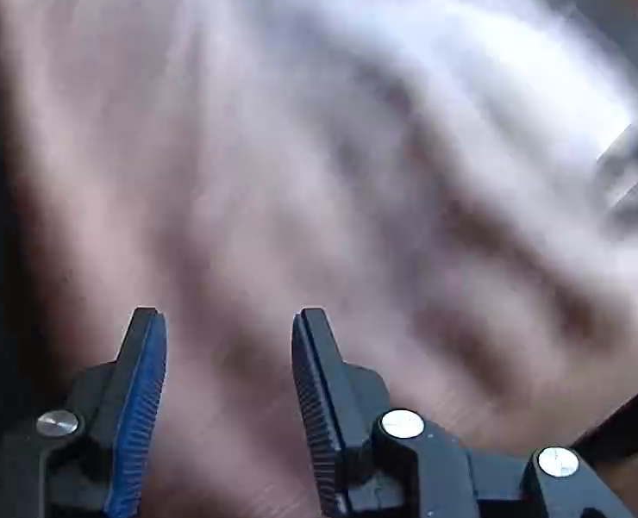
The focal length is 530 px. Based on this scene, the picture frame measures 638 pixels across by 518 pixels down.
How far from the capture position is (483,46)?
33.0 cm

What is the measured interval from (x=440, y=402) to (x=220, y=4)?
21.1 cm

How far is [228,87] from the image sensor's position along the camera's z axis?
0.688 feet

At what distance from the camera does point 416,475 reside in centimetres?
7.3

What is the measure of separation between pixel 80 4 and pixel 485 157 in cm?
20.7

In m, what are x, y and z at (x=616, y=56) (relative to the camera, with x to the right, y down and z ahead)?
(0.376, -0.227, 0.545)

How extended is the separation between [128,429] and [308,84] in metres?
0.185

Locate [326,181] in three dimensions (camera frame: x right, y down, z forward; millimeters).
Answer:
(3, -29, 199)

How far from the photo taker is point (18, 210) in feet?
0.539

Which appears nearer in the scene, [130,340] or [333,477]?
[333,477]

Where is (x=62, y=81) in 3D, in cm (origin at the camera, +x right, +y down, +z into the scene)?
(-9.8, -6.7, 17.8)

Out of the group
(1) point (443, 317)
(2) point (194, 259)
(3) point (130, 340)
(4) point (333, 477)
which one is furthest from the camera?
(1) point (443, 317)

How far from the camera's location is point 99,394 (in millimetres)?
87

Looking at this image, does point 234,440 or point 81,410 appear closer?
point 81,410

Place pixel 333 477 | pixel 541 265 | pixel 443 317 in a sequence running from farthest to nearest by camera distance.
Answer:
pixel 541 265 > pixel 443 317 > pixel 333 477

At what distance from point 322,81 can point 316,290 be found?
0.111 meters

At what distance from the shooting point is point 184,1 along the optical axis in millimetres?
236

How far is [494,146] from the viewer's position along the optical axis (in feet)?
0.830

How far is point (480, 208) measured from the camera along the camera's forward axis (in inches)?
8.70

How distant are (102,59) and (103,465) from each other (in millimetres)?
176

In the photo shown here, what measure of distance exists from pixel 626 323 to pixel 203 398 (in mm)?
199

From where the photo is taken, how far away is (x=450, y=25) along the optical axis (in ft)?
1.080

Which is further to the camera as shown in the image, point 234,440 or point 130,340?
point 234,440
